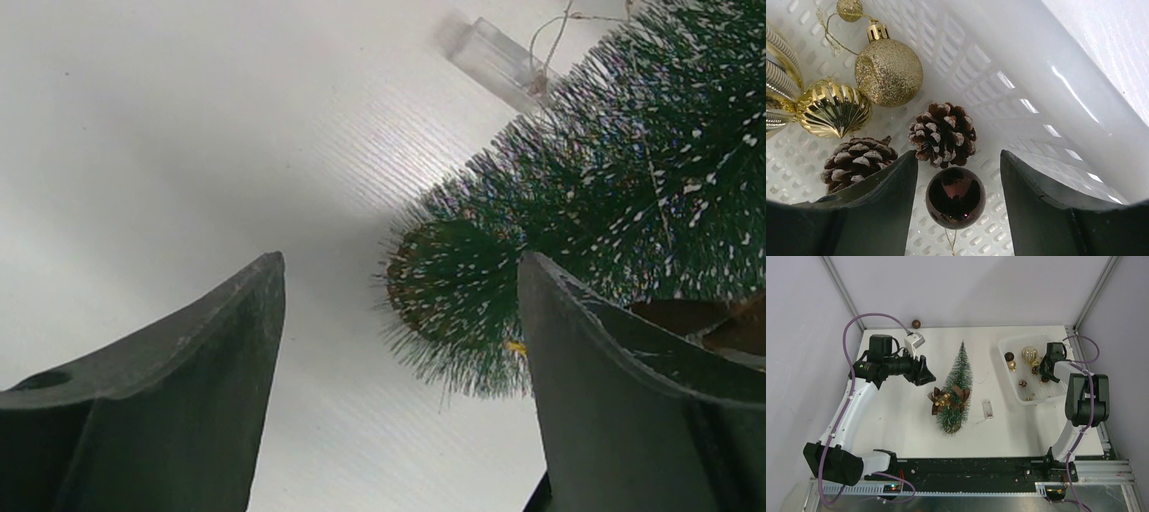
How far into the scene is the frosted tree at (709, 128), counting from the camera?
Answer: Close to 149 mm.
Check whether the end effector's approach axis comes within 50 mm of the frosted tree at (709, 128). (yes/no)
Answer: no
